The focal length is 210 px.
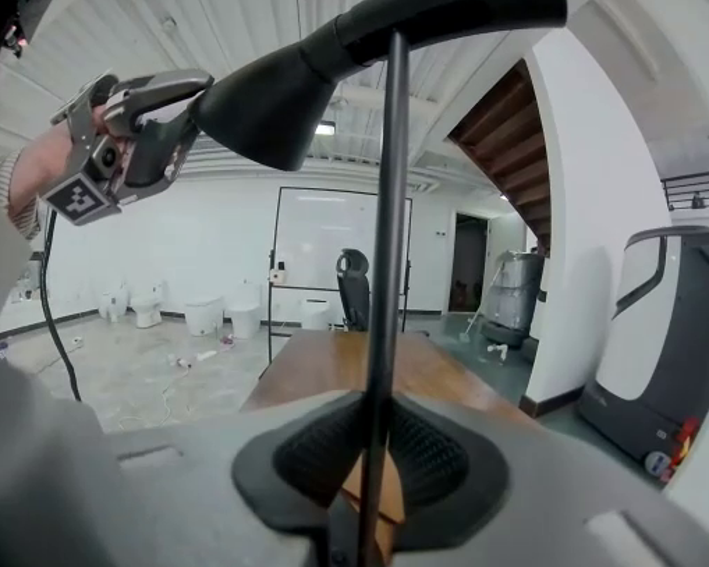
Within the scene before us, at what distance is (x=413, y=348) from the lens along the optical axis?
30.35 inches

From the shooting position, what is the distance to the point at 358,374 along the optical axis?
1.878 feet

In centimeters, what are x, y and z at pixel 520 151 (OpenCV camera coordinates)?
(172.3, -144.4, 162.4)

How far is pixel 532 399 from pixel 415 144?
3.077 metres

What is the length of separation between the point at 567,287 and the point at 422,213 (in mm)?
3077

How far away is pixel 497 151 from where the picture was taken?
187.4 centimetres

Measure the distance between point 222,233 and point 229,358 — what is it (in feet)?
7.126

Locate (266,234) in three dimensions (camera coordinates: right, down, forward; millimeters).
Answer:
(-1443, -796, 3322)

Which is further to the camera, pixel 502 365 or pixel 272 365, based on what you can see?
pixel 502 365

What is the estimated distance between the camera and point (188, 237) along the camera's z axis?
10.411 feet

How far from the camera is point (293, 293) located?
337.1 centimetres

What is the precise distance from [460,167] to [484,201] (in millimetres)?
1319

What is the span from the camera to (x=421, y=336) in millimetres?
931

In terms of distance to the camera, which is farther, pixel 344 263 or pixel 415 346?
pixel 344 263

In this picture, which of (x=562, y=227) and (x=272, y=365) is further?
(x=562, y=227)

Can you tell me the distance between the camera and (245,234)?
328.6 cm

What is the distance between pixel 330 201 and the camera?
5.978 ft
